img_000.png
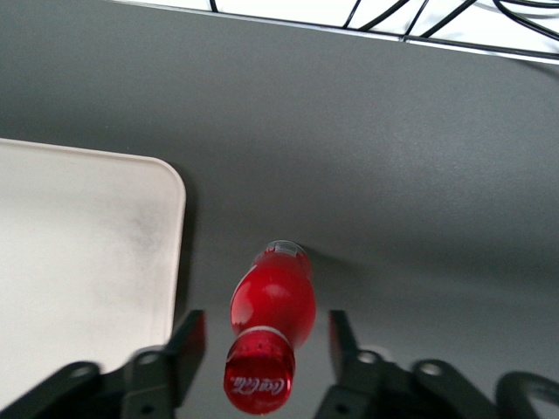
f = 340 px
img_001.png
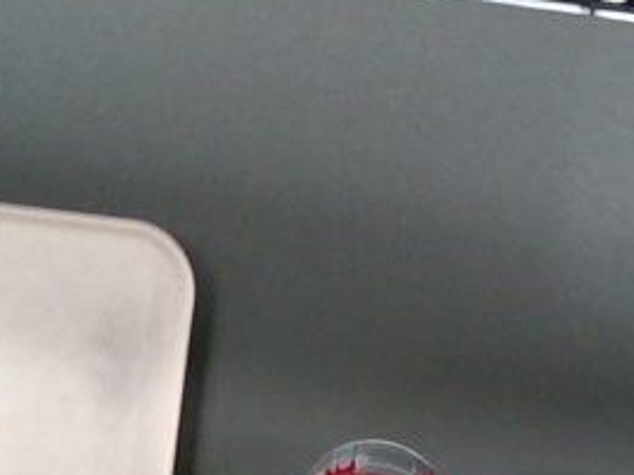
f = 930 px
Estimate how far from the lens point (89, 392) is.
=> 463 mm
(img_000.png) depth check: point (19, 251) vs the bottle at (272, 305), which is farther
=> point (19, 251)
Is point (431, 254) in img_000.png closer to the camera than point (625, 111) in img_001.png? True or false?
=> true
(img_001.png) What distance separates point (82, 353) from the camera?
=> 466 mm
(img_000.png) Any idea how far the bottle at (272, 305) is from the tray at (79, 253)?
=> 236 mm
